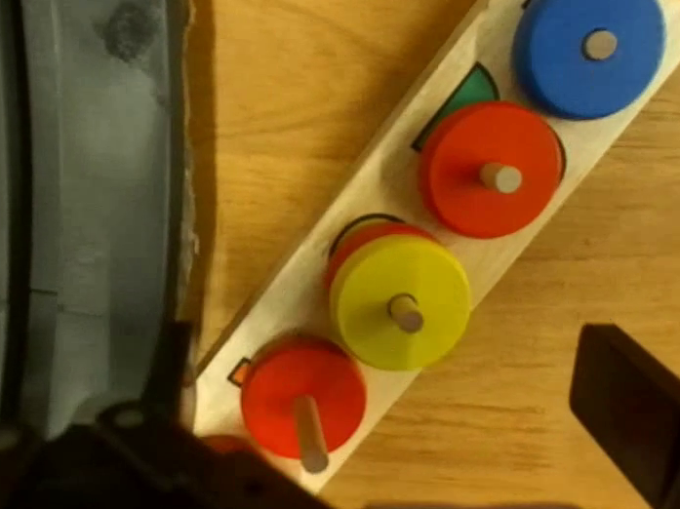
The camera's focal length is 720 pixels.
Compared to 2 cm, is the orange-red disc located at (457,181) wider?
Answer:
Yes
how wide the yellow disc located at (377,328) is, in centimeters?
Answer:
Approx. 3.6 cm
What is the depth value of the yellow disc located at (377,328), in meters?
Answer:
Approx. 0.184 m
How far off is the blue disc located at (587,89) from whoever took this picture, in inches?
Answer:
Approx. 7.0 in
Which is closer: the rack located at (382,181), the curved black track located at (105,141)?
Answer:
The curved black track
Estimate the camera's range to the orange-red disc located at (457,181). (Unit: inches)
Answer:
Approx. 7.1 in
